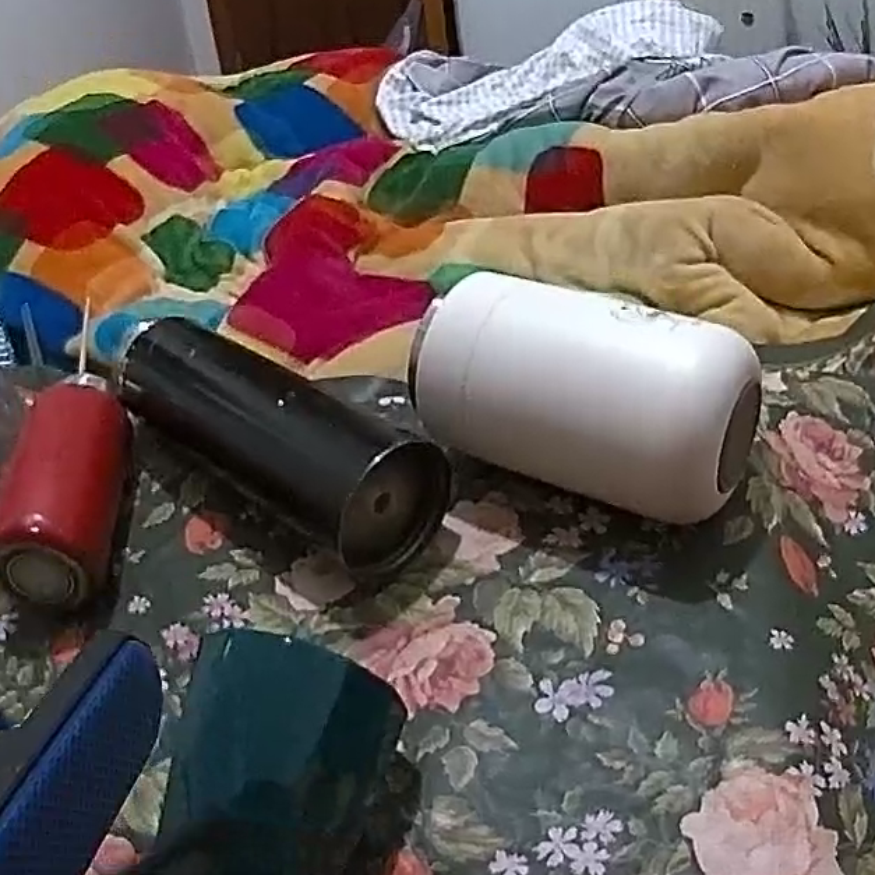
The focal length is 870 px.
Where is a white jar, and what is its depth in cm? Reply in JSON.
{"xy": [591, 395], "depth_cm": 32.9}
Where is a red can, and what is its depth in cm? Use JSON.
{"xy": [62, 490], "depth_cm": 34.4}
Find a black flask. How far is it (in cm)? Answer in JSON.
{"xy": [283, 441], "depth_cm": 34.4}
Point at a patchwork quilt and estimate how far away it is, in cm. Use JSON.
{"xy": [292, 218], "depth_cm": 80.4}
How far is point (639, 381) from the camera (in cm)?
32.0
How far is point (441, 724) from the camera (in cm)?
29.6
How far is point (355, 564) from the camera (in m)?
0.332
